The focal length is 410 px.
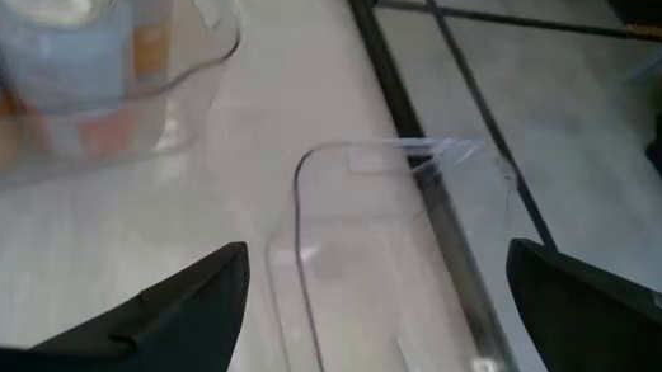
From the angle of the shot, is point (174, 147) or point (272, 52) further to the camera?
point (272, 52)

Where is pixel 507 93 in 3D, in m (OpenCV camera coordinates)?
(0.840, -0.440, 1.925)

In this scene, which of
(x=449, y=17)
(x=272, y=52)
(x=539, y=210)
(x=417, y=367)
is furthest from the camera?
(x=449, y=17)

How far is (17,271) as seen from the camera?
0.826ft

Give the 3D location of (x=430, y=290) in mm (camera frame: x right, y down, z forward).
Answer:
(89, 93, 361)

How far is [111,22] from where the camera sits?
0.213 metres

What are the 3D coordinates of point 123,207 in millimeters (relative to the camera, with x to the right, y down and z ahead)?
(-147, 16, 293)

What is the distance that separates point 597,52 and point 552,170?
126.6 centimetres

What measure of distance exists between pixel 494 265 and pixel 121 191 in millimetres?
340

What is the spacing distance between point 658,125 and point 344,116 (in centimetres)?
270.7

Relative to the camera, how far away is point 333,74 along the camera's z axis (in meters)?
0.433

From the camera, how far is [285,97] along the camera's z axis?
39.4cm

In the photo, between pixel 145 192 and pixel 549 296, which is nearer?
pixel 549 296

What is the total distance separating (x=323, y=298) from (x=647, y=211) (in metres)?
2.188

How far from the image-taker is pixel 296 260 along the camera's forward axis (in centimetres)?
32.5

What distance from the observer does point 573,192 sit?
69.22 inches

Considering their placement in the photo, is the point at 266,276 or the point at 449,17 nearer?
the point at 266,276

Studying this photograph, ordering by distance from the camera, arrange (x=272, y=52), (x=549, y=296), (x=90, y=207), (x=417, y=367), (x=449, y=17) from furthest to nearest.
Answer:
(x=449, y=17) > (x=272, y=52) > (x=417, y=367) > (x=90, y=207) > (x=549, y=296)

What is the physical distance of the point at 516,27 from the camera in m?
2.246

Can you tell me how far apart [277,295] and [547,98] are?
213.1 cm

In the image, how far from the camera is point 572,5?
8.800 feet

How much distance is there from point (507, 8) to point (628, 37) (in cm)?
114.4

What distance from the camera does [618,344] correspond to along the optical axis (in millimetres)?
68
